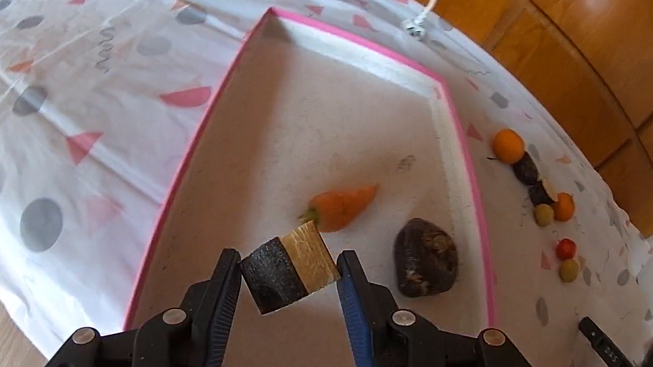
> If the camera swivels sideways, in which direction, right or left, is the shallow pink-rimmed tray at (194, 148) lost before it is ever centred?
right
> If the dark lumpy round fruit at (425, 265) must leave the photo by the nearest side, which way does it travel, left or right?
right
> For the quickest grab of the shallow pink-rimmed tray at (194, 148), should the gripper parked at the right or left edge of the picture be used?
left
